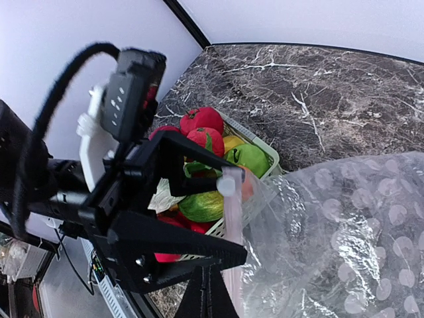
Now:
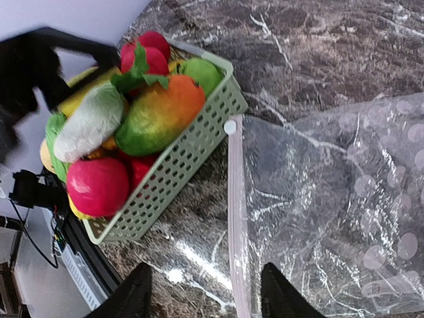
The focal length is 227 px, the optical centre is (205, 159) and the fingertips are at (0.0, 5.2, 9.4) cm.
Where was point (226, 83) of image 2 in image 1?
[273, 170]
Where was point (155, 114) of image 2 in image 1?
[219, 197]
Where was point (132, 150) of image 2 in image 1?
[195, 218]
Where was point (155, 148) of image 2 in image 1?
[214, 218]
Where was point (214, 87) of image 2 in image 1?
[263, 174]
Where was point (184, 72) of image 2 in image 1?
[239, 157]
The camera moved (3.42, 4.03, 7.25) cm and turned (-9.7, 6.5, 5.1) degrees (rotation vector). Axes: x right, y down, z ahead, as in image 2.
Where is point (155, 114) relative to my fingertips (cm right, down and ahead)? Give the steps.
Match in image 1: (219, 197)
Lens distortion: small
Without the rotation = (219, 197) rotated by (9.7, -6.5, -5.1) degrees = (195, 158)
Shift in y = 158 − 114 = 44 px
Pixels from centre = 158 − 159 = -1 px
Depth = (focal length × move down − pixels from centre × move ahead) ÷ shift = (227 × 4.03 − (-1) × 7.25) ÷ 44 = (914.81 − (-7.25)) ÷ 44 = 922.06 ÷ 44 = 21.0 cm
Right of the camera ≈ -4.8 cm
Down from the camera ≈ -4.3 cm
From the fingertips = (right, down, depth) − fingertips = (-4.8, -4.3, 21.0) − (0.0, 5.2, 9.4) = (-4.8, -9.5, 11.6) cm
Would closing now pinch that exact spot? no
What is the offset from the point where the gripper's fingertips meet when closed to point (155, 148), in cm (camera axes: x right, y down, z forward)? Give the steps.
Match in image 1: (214, 218)
Lens distortion: small
Without the rotation = (214, 218) rotated by (9.7, -6.5, -5.1) degrees = (192, 179)
Shift in x = 192 − 155 = 37 px
Pixels from centre = 192 − 205 = -13 px
Depth = (focal length × move right − pixels from centre × move ahead) ÷ shift = (227 × 3.42 − (-13) × 7.25) ÷ 37 = (776.34 − (-94.25)) ÷ 37 = 870.59 ÷ 37 = 23.5 cm
Right of the camera = (x − centre x) × depth ÷ focal length = (155 − 205) × 23.5 ÷ 227 = -5.2 cm
Down from the camera = (y − centre y) × depth ÷ focal length = (148 − 159) × 23.5 ÷ 227 = -1.1 cm
From the fingertips = (right, down, depth) − fingertips = (-5.2, -1.1, 23.5) − (0.0, 5.2, 9.4) = (-5.2, -6.3, 14.1) cm
Would closing now pinch that exact spot? no
